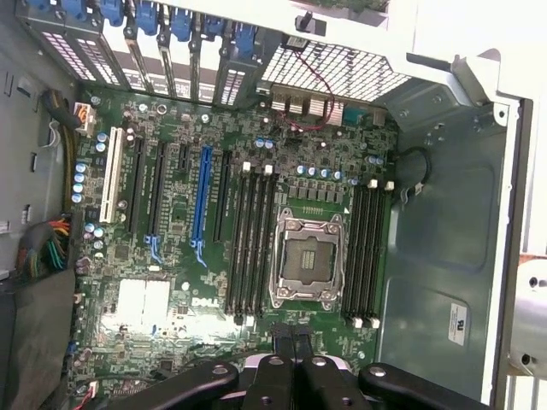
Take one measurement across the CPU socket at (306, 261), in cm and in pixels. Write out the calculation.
True size ≈ 8.3 cm
Edges: (305, 300), (308, 220)
Size in the image = √((308 − 305)² + (300 − 220)²) = 80 px
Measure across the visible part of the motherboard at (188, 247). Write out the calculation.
True size ≈ 30.3 cm
Edges: (81, 240), (382, 262)
Size in the image = √((382 − 81)² + (262 − 240)²) = 302 px
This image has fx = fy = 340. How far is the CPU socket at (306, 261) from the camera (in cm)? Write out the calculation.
Distance from the camera = focal length × true size ÷ size in the image = 340 × 8.3 ÷ 80 = 35.3 cm
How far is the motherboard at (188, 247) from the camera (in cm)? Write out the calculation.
Distance from the camera = focal length × true size ÷ size in the image = 340 × 30.3 ÷ 302 = 34.1 cm
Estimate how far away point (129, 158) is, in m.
0.313
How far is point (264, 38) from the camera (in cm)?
22.8
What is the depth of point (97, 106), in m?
0.308
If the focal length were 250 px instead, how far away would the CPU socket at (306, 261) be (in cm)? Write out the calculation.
Distance from the camera = focal length × true size ÷ size in the image = 250 × 8.3 ÷ 80 = 25.9 cm
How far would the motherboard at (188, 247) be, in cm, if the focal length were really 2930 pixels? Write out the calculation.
Distance from the camera = focal length × true size ÷ size in the image = 2930 × 30.3 ÷ 302 = 294.0 cm
